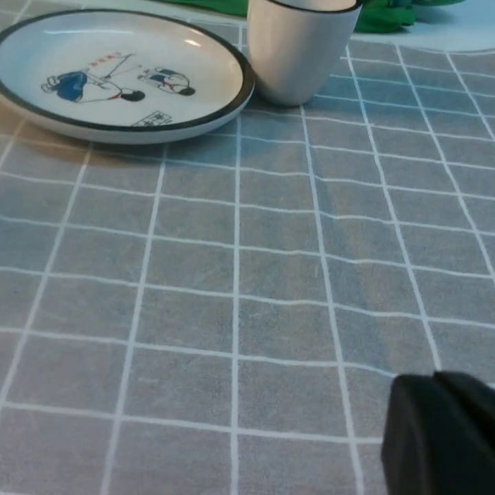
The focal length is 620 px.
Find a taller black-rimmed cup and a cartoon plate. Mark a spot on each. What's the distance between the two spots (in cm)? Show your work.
Taller black-rimmed cup: at (300, 29), depth ≈ 42.4 cm
Cartoon plate: at (117, 76), depth ≈ 47.0 cm
Gap across the image ≈ 13.2 cm
Depth gap = 47.0 − 42.4 = 4.6 cm
Straight-line distance = √(gap across the image² + depth gap²) = √(13.2² + 4.6²) = 14.0 cm
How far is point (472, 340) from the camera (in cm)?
31.7
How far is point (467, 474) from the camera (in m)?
0.084
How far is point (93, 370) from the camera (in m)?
0.276
